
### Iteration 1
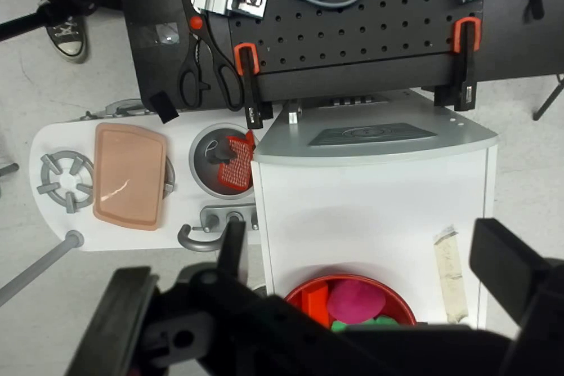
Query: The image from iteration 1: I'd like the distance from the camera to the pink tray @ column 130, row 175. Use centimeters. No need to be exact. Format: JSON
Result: {"answer_cm": 86}

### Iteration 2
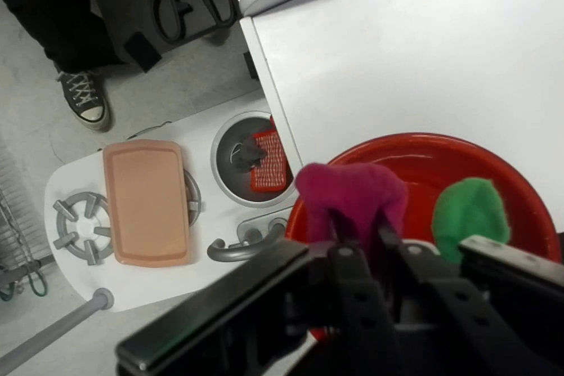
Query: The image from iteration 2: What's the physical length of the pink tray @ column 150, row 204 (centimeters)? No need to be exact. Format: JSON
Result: {"answer_cm": 23}
